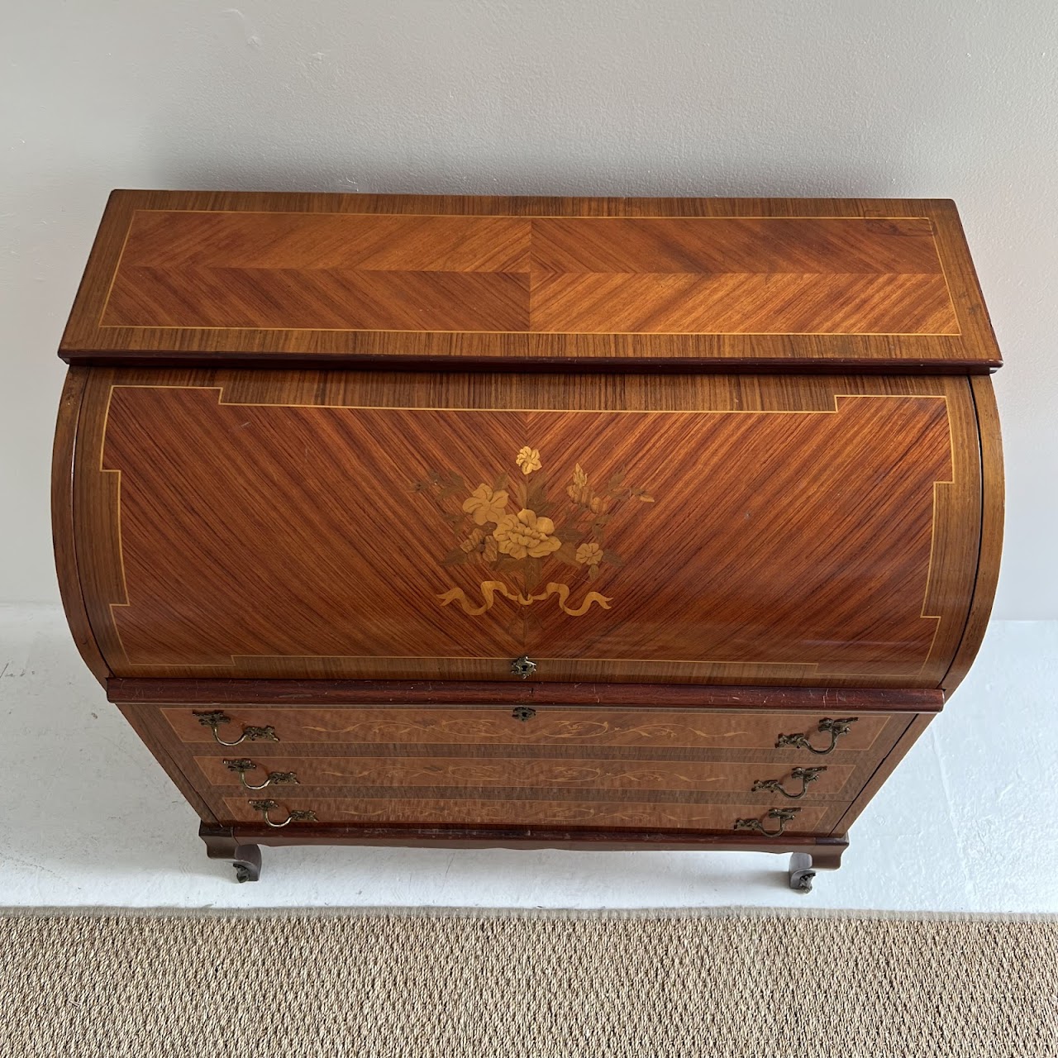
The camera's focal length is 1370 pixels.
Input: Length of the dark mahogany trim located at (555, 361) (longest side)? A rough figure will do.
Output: approx. 1.0 m
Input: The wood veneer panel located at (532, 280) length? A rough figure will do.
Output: approx. 0.9 m
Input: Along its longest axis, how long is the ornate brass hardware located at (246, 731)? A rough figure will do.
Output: approx. 0.1 m
